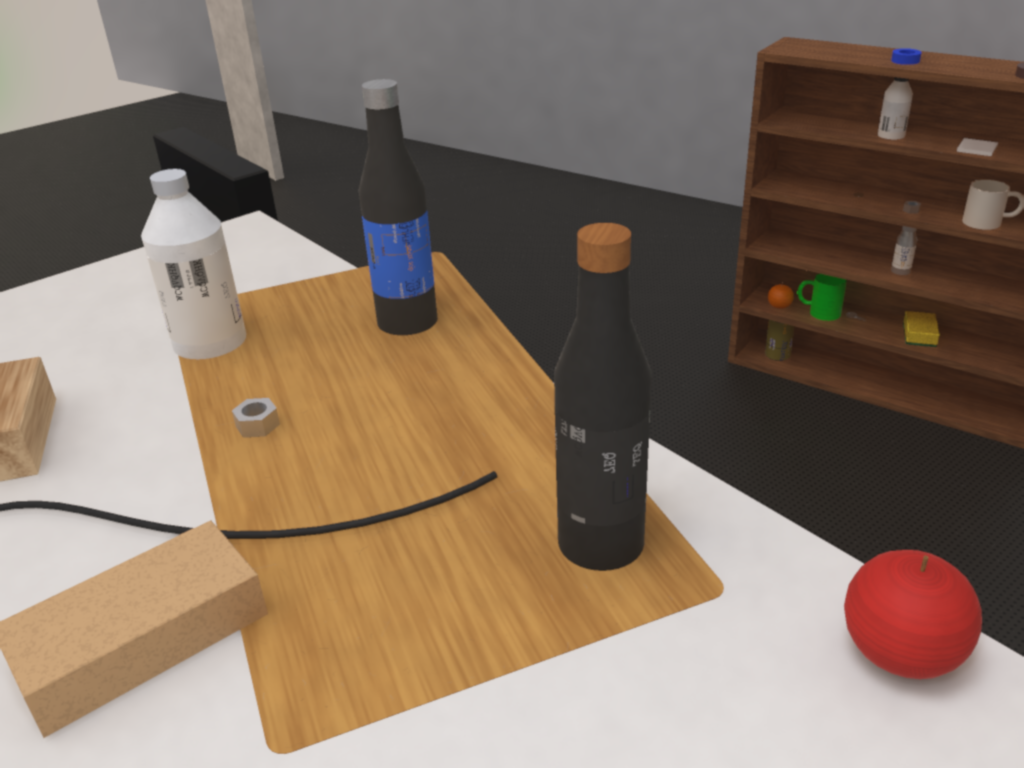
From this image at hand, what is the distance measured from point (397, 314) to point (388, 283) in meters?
0.03

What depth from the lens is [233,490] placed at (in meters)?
0.72

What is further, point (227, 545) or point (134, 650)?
point (227, 545)

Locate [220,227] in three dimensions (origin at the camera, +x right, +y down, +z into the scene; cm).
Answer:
(-26.4, -14.2, 85.4)

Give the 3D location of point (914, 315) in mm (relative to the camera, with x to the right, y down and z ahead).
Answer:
(974, -166, 2282)

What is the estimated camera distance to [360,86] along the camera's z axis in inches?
166.07

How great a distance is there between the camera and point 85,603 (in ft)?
1.89

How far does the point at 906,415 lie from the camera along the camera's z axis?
7.537 ft

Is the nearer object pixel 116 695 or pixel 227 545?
pixel 116 695

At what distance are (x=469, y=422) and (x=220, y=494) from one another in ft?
0.67

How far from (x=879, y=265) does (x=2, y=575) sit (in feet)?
6.72

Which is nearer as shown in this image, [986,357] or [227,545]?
[227,545]

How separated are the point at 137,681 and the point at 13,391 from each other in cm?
32.1

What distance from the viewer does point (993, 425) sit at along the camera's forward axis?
2.22 metres

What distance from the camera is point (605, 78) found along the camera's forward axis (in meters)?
3.48

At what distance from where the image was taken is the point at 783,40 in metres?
2.17

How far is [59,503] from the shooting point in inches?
27.83
